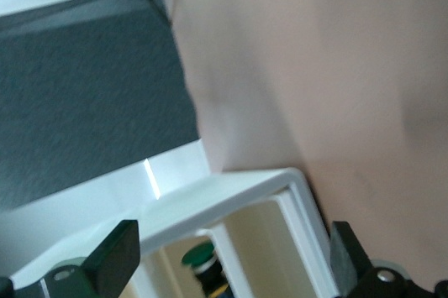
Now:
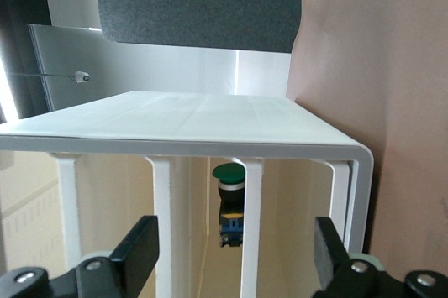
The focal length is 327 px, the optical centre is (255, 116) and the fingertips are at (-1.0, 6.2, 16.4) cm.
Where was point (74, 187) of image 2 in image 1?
out of view
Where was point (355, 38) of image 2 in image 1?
[245, 97]
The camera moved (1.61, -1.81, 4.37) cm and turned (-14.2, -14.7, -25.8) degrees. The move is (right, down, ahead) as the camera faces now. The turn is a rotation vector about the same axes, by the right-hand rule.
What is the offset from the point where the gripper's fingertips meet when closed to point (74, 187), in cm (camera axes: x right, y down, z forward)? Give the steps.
In image 1: out of view, so can't triangulate
Estimated depth ≈ 23.1 cm
Right of the camera = (x - centre x) × depth / focal length = (74 - 255) × 23.1 / 327 = -12.8 cm
Down from the camera = (y - centre y) × depth / focal length = (187 - 116) × 23.1 / 327 = 5.0 cm
Offset = (right, down, depth) - fingertips = (-12.8, 5.0, 23.1) - (-1.0, 6.2, 16.4) = (-11.8, -1.2, 6.7) cm
Would closing now pinch that exact spot? no
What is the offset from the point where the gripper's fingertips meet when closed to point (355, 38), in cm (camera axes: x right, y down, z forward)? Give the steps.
In image 1: (245, 97)
Lens distortion: small
Corrected for the turn = (245, 97) rotated by (14.2, 14.7, 25.8) degrees = (358, 30)
Parallax in y = 30 - 38 = -8 px, too small to triangulate
Estimated depth ≈ 30.8 cm
Right of the camera = (x - centre x) × depth / focal length = (355 - 255) × 30.8 / 327 = 9.4 cm
Down from the camera = (y - centre y) × depth / focal length = (38 - 116) × 30.8 / 327 = -7.3 cm
Offset = (right, down, depth) - fingertips = (9.4, -7.3, 30.8) - (-1.0, 6.2, 16.4) = (10.4, -13.5, 14.4) cm
Would closing now pinch that exact spot? no
